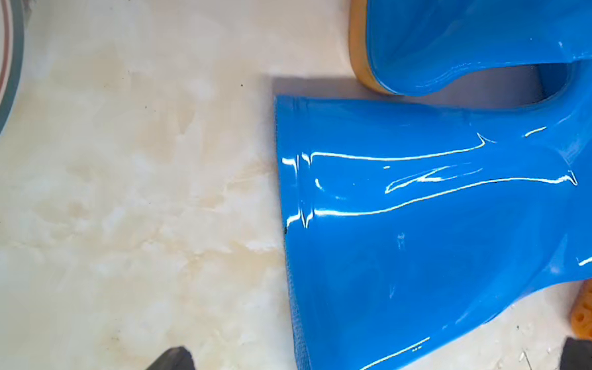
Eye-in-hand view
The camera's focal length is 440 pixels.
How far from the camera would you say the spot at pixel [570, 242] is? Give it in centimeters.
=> About 29.7 centimeters from the camera.
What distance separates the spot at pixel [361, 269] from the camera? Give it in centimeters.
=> Depth: 27.7 centimeters.
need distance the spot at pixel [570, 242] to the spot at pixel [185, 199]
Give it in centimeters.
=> Close to 26.0 centimeters.
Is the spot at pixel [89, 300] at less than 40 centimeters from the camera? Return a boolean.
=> True
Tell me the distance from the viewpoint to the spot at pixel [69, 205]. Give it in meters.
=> 0.253 meters from the camera.
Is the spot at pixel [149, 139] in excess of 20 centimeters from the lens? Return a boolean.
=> True
